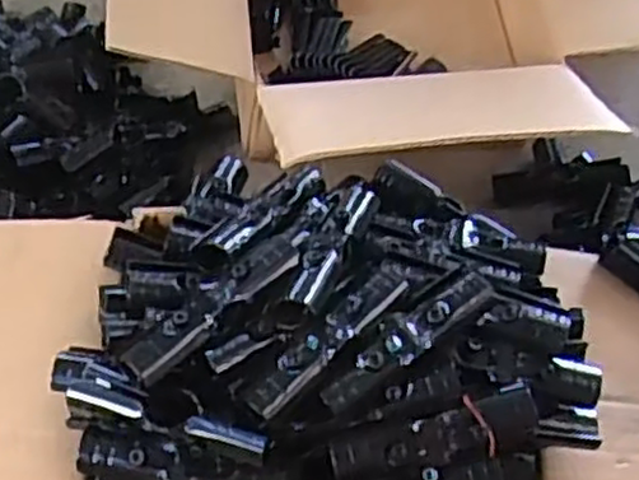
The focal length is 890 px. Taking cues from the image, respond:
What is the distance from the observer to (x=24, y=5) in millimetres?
1036

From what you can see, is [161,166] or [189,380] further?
[161,166]

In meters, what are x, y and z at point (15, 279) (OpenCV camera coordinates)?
(-0.231, 0.030, 0.674)

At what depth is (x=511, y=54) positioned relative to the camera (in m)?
1.010

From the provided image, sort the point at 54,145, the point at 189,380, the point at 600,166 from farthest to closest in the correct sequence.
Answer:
the point at 600,166 > the point at 54,145 > the point at 189,380

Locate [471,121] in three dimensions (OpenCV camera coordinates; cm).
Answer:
(13.3, -10.4, 77.5)

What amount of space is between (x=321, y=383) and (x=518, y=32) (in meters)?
0.609

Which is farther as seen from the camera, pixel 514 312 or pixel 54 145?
pixel 54 145

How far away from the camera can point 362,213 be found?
63.8 cm

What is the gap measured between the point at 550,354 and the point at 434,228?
138 millimetres

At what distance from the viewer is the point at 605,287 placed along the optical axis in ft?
2.390

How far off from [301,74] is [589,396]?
0.471 m

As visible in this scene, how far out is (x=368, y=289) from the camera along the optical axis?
578 millimetres

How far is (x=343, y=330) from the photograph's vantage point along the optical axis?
1.837 ft

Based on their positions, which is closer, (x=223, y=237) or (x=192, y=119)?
(x=223, y=237)

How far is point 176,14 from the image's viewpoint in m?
0.806

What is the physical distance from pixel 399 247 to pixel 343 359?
0.118m

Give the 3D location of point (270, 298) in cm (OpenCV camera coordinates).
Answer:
(-3.1, 3.7, 56.7)

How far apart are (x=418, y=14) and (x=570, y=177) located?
29.7cm

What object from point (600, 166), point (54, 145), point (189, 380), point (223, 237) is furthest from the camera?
point (600, 166)

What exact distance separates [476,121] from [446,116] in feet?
0.093

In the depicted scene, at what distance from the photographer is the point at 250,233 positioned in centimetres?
62.4

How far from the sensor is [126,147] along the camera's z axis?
836 mm
